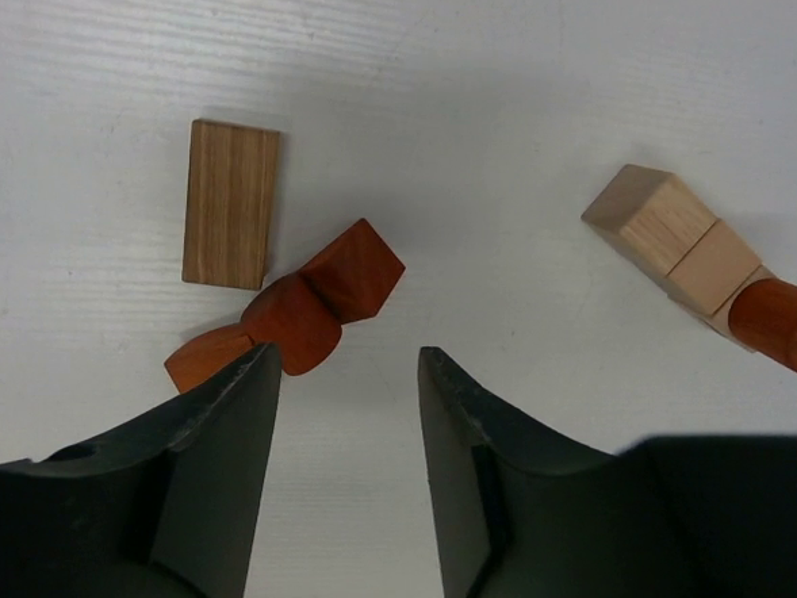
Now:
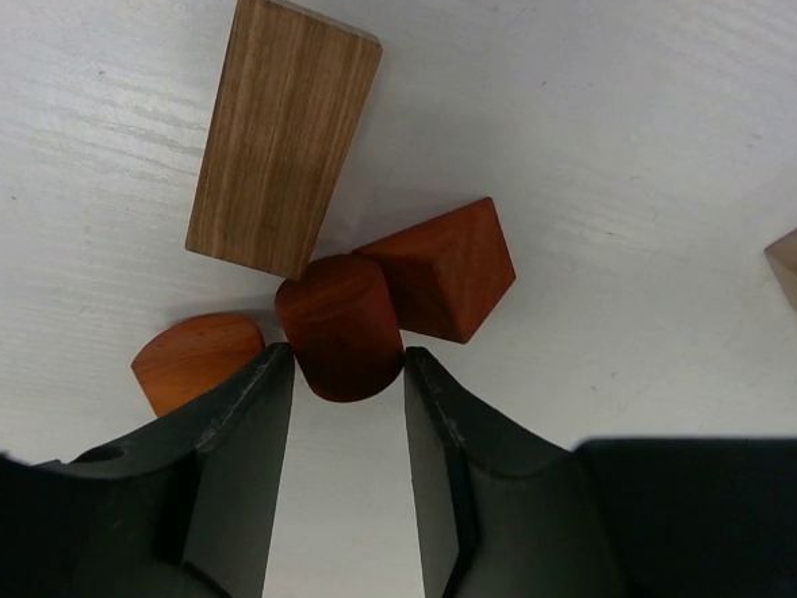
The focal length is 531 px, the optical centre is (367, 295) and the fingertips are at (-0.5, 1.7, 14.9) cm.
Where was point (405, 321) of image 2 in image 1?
[333, 310]
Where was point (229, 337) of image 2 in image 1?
[226, 336]
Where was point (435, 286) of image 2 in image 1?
[340, 279]
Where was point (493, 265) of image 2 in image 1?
[379, 261]
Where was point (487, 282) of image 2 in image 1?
[378, 273]
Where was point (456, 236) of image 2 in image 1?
[343, 246]
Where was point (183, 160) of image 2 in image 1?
[173, 227]
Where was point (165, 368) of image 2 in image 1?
[186, 363]
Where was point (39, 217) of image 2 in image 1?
[87, 282]
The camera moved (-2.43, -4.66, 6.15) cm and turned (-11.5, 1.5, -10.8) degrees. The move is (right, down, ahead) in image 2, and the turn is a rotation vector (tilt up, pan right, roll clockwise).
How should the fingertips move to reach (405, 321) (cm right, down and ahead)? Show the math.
In image 1: (333, 310)
Lens distortion: small
Corrected for the turn = (333, 310) rotated by (11.5, -1.5, 10.8) degrees = (326, 195)
Shift in y = 195 − 321 = -126 px
Pixels from centre = 195 − 295 = -100 px
Depth = (focal length × move down − pixels from centre × move ahead) ÷ shift = (531 × (-4.66) − (-100) × 6.15) ÷ (-126) = (-2474.46 − (-615)) ÷ (-126) = -1859.46 ÷ (-126) = 14.8 cm
Right of the camera = (x − centre x) × depth ÷ focal length = (405 − 367) × 14.8 ÷ 531 = 1.1 cm
Down from the camera = (y − centre y) × depth ÷ focal length = (321 − 295) × 14.8 ÷ 531 = 0.7 cm
From the fingertips = (right, down, depth) − fingertips = (1.1, 0.7, 14.8) − (-0.5, 1.7, 14.9) = (1.6, -1.0, -0.1) cm
Between the fingers? maybe
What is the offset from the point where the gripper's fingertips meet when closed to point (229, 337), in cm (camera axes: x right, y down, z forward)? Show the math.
In image 1: (226, 336)
Lens distortion: small
Corrected for the turn = (226, 336) rotated by (11.5, -1.5, 10.8) degrees = (214, 200)
Shift in y = 200 − 337 = -137 px
Pixels from centre = 200 − 295 = -95 px
Depth = (focal length × move down − pixels from centre × move ahead) ÷ shift = (531 × (-4.66) − (-95) × 6.15) ÷ (-137) = (-2474.46 − (-584.25)) ÷ (-137) = -1890.21 ÷ (-137) = 13.8 cm
Right of the camera = (x − centre x) × depth ÷ focal length = (229 − 367) × 13.8 ÷ 531 = -3.6 cm
Down from the camera = (y − centre y) × depth ÷ focal length = (337 − 295) × 13.8 ÷ 531 = 1.1 cm
From the fingertips = (right, down, depth) − fingertips = (-3.6, 1.1, 13.8) − (-0.5, 1.7, 14.9) = (-3.1, -0.6, -1.1) cm
Between the fingers? maybe
